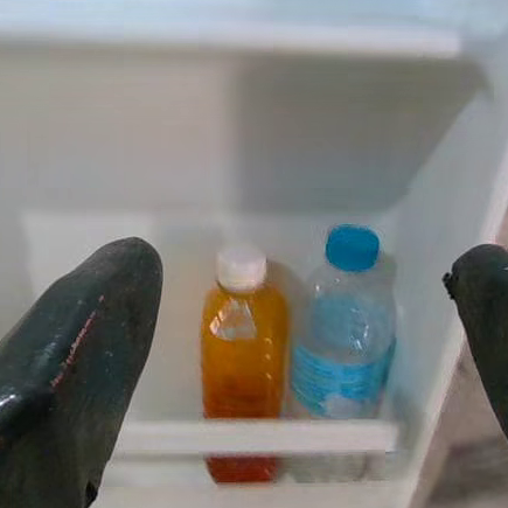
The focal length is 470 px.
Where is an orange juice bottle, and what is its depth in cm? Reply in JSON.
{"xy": [245, 319], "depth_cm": 29.3}
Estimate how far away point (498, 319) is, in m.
0.084
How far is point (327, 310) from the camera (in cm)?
27.7
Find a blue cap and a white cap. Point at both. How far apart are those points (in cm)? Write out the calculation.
Blue cap: at (352, 249), depth ≈ 26.3 cm
White cap: at (241, 262), depth ≈ 28.4 cm
Gap in the image plane ≈ 6.3 cm
Depth gap = 28.4 - 26.3 = 2.1 cm
Total distance = √(gap in the image plane² + depth gap²) = √(6.3² + 2.1²) = 6.6 cm
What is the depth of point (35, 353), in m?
0.060
